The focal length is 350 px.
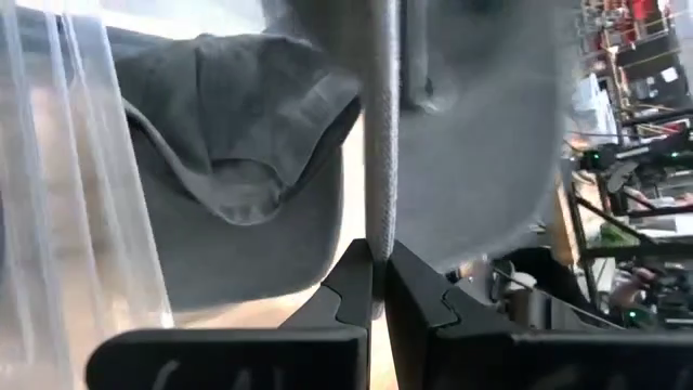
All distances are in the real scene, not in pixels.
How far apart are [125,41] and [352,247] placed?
268mm

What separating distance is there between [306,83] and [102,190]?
0.182m

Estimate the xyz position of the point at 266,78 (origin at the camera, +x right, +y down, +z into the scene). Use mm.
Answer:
(-65, -95, 277)

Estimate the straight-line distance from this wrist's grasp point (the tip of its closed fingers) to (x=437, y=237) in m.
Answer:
0.053

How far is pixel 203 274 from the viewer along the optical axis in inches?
10.21

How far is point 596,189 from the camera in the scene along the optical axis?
4.732ft

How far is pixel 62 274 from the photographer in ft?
0.360

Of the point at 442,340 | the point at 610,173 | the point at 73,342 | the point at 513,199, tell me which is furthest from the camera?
the point at 610,173

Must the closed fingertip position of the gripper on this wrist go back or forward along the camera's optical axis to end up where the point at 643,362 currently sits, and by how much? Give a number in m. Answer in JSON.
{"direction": "back", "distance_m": 0.074}

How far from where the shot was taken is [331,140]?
0.264m

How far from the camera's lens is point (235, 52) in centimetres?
26.6

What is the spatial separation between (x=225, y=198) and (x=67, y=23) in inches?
6.54

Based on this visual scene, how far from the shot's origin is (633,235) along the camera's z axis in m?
1.256

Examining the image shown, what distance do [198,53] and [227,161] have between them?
0.281ft

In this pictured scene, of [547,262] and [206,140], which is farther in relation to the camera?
[547,262]

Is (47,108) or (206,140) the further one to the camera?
(206,140)

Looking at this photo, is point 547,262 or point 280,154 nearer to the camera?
point 280,154

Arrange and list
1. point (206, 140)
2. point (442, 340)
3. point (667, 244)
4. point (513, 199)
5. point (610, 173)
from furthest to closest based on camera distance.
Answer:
point (610, 173) > point (667, 244) > point (206, 140) > point (513, 199) > point (442, 340)

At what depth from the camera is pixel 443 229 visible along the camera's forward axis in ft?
0.507

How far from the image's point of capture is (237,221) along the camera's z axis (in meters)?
0.274

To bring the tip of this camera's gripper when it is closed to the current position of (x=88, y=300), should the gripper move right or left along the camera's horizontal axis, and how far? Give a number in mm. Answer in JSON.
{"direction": "left", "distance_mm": 95}

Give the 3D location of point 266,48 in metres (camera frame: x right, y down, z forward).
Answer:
(-0.064, -0.117, 0.272)

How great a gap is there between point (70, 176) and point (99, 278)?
35 mm

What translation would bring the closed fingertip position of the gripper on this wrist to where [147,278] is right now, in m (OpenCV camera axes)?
(-0.083, 0.010, 0.017)

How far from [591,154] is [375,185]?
1576mm

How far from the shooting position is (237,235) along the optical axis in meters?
0.276

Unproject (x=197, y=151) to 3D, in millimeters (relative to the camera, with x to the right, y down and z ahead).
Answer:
(-118, -37, 273)
